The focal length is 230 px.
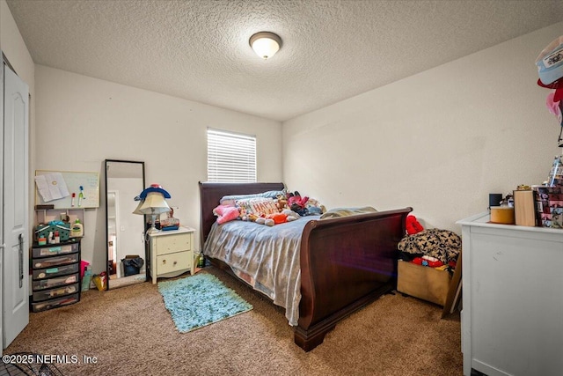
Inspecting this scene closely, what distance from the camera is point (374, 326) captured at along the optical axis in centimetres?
195

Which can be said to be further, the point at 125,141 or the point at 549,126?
the point at 125,141

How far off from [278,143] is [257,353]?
12.4 feet

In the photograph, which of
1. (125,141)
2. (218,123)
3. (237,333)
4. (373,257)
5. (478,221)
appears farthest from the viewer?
(218,123)

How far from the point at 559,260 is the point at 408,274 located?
4.80 ft

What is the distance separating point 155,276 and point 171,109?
2.34m

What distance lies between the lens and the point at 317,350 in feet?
5.45

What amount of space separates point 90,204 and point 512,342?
3881 millimetres

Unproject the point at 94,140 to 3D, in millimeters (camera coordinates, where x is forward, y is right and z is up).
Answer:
(2887, -2319, 589)

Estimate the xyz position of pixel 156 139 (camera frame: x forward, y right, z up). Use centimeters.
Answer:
(333, -179, 69)

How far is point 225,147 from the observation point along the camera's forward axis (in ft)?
13.3

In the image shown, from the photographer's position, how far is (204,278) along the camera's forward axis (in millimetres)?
3000

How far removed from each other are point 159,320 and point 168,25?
255cm

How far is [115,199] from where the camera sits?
2.96 meters

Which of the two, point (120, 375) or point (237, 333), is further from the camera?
point (237, 333)

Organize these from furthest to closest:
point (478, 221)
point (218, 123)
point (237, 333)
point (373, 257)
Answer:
1. point (218, 123)
2. point (373, 257)
3. point (237, 333)
4. point (478, 221)

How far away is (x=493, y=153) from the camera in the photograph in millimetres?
2301

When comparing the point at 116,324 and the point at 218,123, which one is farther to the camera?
the point at 218,123

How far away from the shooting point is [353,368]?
1498 millimetres

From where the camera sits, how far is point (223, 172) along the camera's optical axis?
4.03 meters

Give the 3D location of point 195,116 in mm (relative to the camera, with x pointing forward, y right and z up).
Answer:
(3697, -1363, 1132)

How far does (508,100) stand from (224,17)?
2.69 meters

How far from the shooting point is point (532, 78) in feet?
6.85
